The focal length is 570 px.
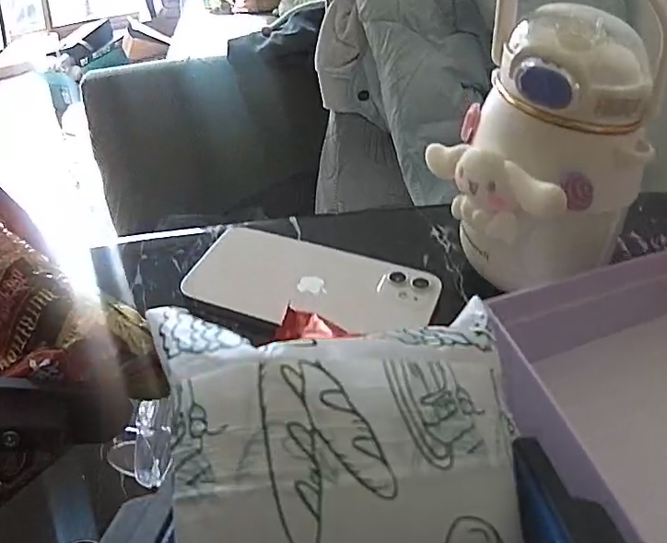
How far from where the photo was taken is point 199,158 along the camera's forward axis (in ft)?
3.636

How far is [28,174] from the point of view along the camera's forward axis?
6.312ft

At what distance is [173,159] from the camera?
3.616 ft

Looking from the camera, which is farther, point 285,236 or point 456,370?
point 285,236

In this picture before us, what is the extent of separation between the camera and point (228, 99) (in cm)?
104.4

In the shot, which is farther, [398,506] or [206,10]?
[206,10]

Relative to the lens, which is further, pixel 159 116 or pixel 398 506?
pixel 159 116

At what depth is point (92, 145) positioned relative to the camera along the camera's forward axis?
1052mm

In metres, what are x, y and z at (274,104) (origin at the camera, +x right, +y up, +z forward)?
(-0.115, 0.322, 1.060)

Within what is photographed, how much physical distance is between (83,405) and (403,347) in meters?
0.087

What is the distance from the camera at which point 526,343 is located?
0.909ft

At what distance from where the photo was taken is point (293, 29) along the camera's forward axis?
0.992 meters

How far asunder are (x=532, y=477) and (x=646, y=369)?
0.236 m

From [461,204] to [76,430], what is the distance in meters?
0.227

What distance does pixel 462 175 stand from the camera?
29.1 centimetres

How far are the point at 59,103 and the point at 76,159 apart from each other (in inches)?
19.13

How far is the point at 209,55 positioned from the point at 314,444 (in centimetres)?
104.7

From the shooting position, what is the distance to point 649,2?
0.212 m

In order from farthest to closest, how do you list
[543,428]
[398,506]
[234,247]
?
[234,247], [543,428], [398,506]

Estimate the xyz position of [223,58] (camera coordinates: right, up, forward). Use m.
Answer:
(-0.210, 0.402, 1.003)

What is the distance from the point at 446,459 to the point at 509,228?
20.1 cm

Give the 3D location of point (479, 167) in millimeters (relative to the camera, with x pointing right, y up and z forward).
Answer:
(74, 53, 277)

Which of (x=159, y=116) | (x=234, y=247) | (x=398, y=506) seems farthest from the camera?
(x=159, y=116)
